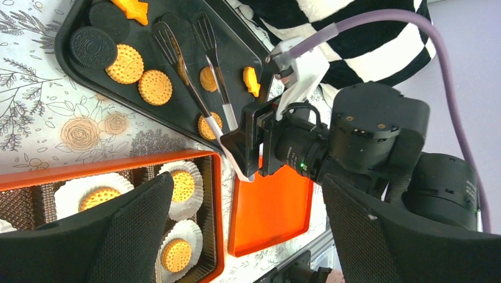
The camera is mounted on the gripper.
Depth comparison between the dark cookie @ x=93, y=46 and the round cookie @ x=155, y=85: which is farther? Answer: The round cookie.
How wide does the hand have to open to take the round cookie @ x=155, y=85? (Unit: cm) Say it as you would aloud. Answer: Five centimetres.
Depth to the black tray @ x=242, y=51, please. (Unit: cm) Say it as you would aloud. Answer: Fifty centimetres.
